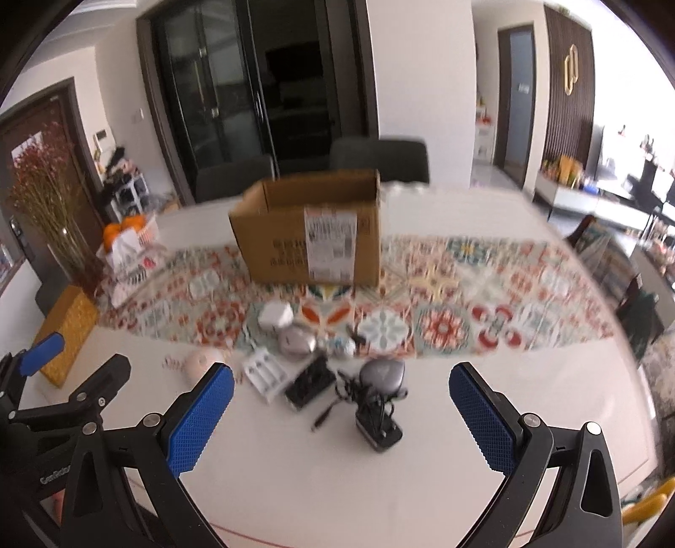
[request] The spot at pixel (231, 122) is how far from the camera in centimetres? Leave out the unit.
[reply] 141.1
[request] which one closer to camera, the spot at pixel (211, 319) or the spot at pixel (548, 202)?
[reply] spot at pixel (211, 319)
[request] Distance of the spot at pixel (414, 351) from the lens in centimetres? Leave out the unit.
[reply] 34.4
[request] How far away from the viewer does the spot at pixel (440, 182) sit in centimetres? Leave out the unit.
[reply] 150.6
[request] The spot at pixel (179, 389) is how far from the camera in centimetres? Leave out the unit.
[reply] 32.7
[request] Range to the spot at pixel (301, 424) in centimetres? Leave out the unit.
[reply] 28.7
